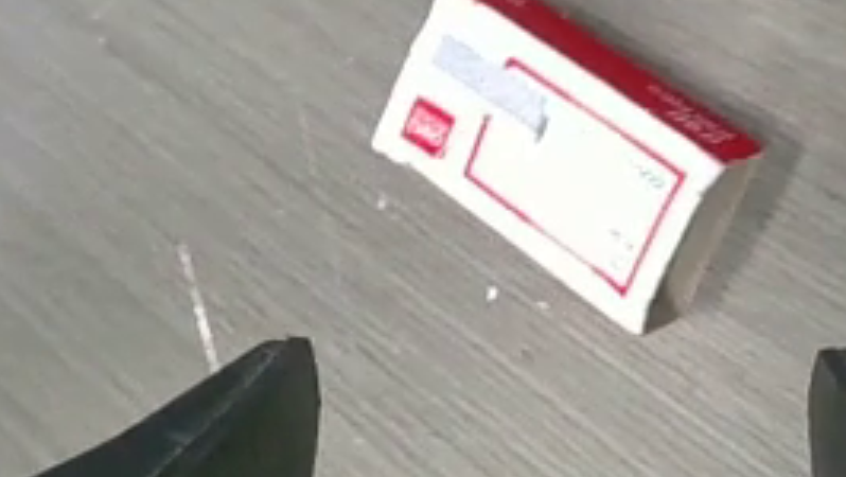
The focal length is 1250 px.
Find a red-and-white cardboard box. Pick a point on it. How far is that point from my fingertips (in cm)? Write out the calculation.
Where the fingertips would meet: pixel (559, 374), depth ≈ 14.9 cm
Red-and-white cardboard box: pixel (612, 176), depth ≈ 22.0 cm
Ahead = object depth - fingertip depth = 22.0 - 14.9 = 7.1 cm
Right of the fingertips ≈ 0.8 cm
Down from the fingertips ≈ -2.6 cm
Distance = sqrt(ahead^2 + right^2 + down^2) = sqrt(7.1^2 + 0.8^2 + (-2.6)^2) = 7.6 cm
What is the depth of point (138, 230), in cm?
32.9
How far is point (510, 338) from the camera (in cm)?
26.1
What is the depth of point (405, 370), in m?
0.28
